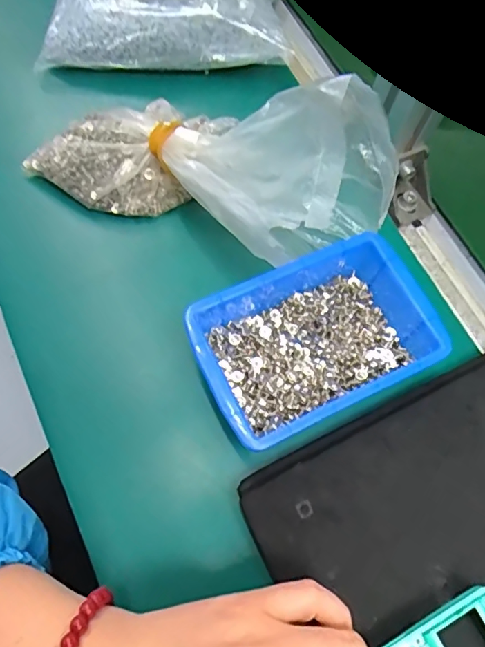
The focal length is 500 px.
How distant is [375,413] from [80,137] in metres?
0.287

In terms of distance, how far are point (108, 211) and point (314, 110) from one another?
0.179 meters

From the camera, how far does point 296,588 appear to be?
22.7 centimetres

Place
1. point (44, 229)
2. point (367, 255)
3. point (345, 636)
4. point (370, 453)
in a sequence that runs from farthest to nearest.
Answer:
point (44, 229), point (367, 255), point (370, 453), point (345, 636)

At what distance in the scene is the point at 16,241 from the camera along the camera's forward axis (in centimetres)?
37.3

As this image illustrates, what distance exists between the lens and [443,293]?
0.380m

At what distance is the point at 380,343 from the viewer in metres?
0.345

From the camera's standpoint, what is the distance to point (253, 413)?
0.319m

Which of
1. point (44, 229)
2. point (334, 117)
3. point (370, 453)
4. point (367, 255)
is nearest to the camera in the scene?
point (334, 117)

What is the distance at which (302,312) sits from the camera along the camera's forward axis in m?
0.356

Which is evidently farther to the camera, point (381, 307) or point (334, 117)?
point (381, 307)

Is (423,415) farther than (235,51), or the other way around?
(235,51)

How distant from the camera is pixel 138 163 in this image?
370 mm

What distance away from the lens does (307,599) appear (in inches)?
8.82

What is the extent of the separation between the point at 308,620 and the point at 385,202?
0.244 m

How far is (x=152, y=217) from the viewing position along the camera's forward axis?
0.388m

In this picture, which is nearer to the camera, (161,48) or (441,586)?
(441,586)

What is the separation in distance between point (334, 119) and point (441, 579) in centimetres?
26.4

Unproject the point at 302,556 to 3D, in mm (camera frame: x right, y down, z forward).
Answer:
(34, 131, 280)

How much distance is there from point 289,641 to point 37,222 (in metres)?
0.319

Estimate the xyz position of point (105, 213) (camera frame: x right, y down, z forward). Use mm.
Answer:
(-107, -86, 386)

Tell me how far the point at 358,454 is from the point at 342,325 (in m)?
0.094

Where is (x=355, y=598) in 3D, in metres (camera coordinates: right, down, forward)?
(0.062, 0.152, 0.273)
